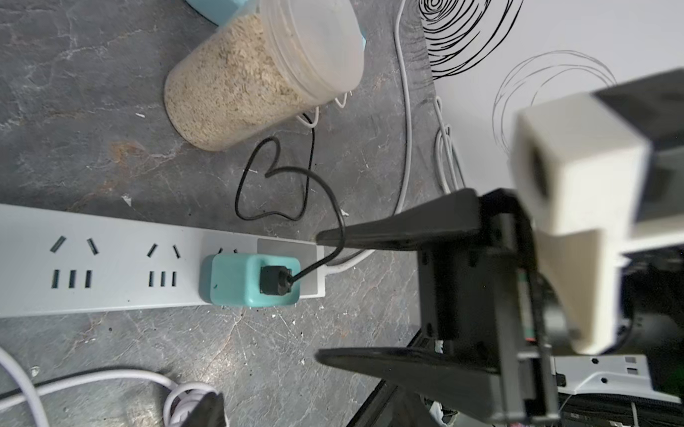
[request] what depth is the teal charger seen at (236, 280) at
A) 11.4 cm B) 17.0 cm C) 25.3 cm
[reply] B
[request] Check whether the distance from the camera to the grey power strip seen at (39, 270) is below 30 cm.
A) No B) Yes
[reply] B
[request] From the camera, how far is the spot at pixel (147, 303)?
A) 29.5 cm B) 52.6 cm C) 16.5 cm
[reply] C
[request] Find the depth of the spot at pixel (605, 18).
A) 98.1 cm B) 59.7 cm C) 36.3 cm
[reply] B
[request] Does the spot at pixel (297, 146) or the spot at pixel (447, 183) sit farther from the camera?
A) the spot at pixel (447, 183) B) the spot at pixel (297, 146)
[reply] A
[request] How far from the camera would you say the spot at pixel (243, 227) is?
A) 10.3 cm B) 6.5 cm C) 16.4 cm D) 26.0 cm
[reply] D
